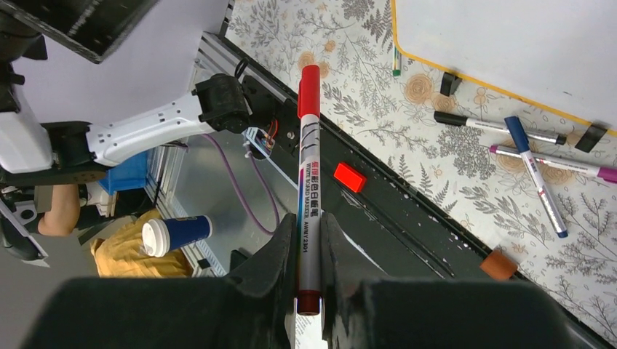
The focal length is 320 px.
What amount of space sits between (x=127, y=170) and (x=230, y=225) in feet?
1.596

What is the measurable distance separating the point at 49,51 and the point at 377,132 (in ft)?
2.060

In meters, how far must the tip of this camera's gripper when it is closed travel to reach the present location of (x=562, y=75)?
0.290

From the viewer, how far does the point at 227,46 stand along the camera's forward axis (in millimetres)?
701

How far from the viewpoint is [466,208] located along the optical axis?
40.1 cm

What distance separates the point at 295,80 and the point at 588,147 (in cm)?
43.1

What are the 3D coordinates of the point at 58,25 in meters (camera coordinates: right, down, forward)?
(-0.162, -0.098, 0.199)

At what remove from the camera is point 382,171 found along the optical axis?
0.477 m

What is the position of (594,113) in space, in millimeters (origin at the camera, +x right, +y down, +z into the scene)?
(261, -60, 287)

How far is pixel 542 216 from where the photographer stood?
1.147ft

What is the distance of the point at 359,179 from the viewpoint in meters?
0.489

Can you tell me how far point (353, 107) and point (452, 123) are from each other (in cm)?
15.8

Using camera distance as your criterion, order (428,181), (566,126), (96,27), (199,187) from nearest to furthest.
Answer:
(96,27) < (566,126) < (428,181) < (199,187)

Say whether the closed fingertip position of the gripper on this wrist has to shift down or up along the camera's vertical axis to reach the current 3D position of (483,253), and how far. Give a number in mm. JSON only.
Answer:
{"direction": "down", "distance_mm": 77}

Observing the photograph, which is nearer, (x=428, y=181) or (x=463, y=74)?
(x=463, y=74)

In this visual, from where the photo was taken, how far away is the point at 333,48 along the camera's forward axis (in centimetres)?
51.3

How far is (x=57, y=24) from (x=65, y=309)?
0.242 metres

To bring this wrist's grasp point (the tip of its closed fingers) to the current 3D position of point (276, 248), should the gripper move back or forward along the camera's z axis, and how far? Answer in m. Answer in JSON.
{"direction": "back", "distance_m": 0.054}

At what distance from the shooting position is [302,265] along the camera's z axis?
83 millimetres

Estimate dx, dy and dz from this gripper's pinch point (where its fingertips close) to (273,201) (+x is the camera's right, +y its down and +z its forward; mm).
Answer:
(-77, 30, 496)

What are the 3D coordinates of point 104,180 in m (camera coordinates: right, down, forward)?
(-0.663, 0.008, 0.999)

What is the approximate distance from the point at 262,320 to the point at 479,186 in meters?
0.407

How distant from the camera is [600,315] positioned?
0.325 meters

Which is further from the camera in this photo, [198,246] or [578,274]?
[198,246]

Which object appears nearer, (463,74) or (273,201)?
(463,74)

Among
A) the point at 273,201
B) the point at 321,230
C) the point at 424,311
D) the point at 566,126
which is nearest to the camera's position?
the point at 424,311

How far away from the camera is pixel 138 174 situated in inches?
41.06
